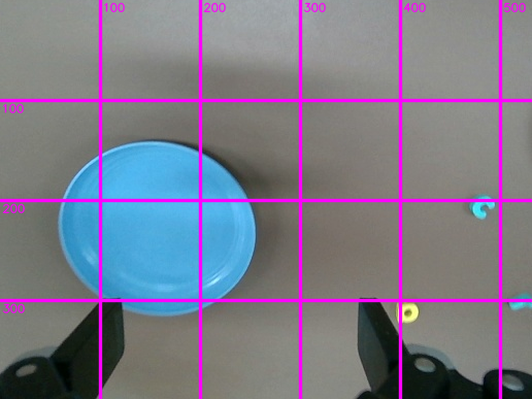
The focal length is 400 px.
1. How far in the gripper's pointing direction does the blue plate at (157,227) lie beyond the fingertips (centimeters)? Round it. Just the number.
26
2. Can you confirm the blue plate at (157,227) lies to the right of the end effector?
no
